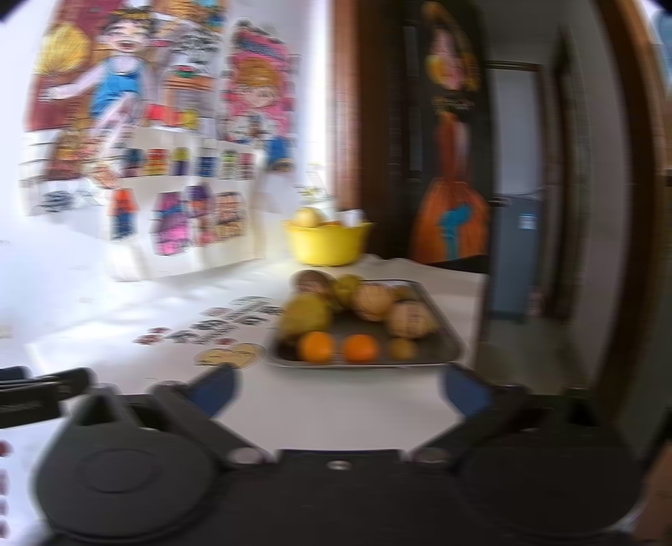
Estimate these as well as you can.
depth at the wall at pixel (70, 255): 34 centimetres
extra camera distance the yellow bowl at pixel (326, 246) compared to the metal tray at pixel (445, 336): 36 centimetres
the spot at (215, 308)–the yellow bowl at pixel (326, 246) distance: 31 centimetres
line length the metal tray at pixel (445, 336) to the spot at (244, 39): 75 centimetres
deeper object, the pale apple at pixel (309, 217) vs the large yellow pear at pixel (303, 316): The pale apple
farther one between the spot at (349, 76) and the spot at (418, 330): The spot at (349, 76)
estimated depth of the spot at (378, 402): 25 centimetres
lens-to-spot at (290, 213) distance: 81 centimetres
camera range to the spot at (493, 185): 143 centimetres
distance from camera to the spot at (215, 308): 47 centimetres
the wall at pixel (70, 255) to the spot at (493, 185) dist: 170 centimetres
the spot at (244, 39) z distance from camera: 53 centimetres
